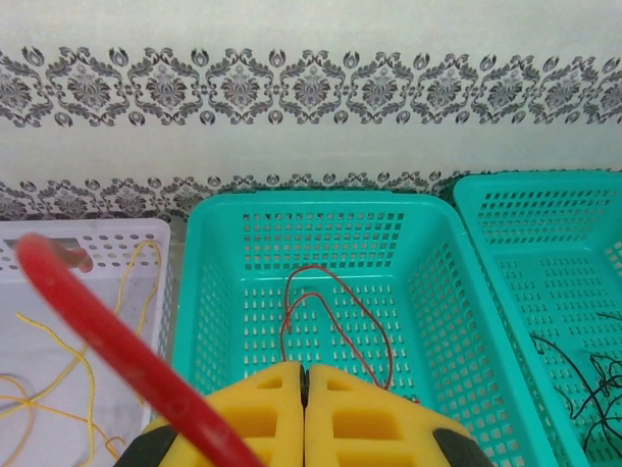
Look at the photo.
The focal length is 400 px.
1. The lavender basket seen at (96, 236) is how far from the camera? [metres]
0.385 m
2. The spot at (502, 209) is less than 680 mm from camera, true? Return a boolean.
true
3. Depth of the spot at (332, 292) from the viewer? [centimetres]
45.0 cm
